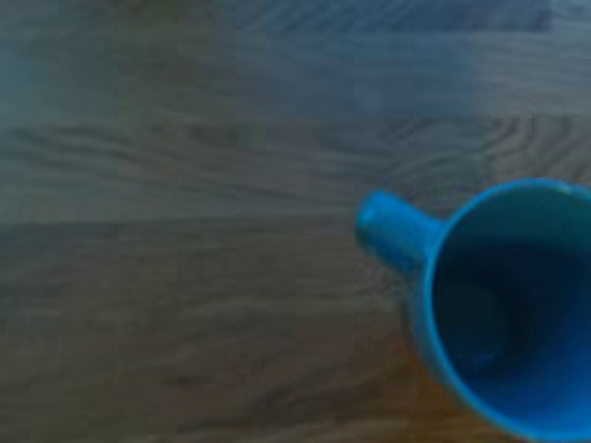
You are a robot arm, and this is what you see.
How far does pixel column 15, row 413 lie from the point of view of this shot? Report lengths in centimetres. Roughly is fine.
=> 27
Guess how far pixel column 58, row 368 is from the lens. Report lengths in centimetres. Roughly is fine.
=> 27
What's the z-distance of pixel column 109, row 171 from the camera? Report lengths in centimetres. Roughly is fine.
=> 30
Taking depth into account, what's the distance between pixel column 109, row 171 and pixel column 58, row 368? Report lengths in centimetres. Roughly is fine.
=> 10
What's the camera depth reading for pixel column 30, row 53? Report lengths in centimetres. Roughly is fine.
=> 31
What's the depth of pixel column 1, row 177 in this frame? Report lengths in centimetres. Roughly is fine.
=> 29
Estimate the distance between the camera and pixel column 193, row 389. Report lengths in centimetres. Roughly is fine.
=> 27
